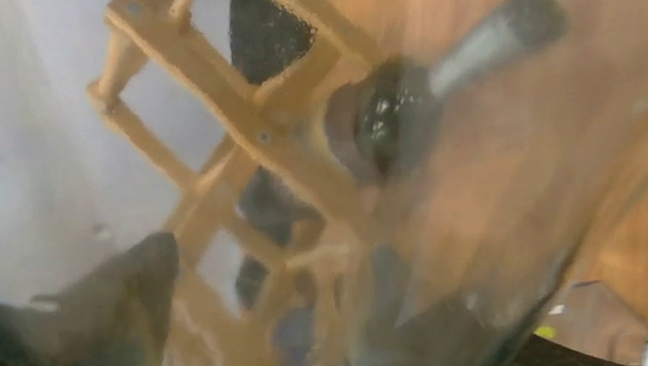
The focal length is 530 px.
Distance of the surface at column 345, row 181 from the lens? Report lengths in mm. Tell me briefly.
Roughly 300 millimetres from the viewpoint.
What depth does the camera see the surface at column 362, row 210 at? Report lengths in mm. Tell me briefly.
Somewhere near 300 millimetres.
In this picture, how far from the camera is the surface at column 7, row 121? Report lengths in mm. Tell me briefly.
Roughly 364 millimetres from the viewpoint.
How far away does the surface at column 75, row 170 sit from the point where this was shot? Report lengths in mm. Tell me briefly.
Somewhere near 374 millimetres.
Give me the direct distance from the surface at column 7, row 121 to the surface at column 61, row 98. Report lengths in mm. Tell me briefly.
Looks like 42 millimetres.
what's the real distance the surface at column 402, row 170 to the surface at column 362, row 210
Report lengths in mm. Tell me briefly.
The distance is about 31 millimetres.
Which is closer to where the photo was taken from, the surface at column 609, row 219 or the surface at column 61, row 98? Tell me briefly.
The nearer one is the surface at column 609, row 219.
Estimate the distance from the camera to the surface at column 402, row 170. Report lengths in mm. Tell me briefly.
Somewhere near 297 millimetres.
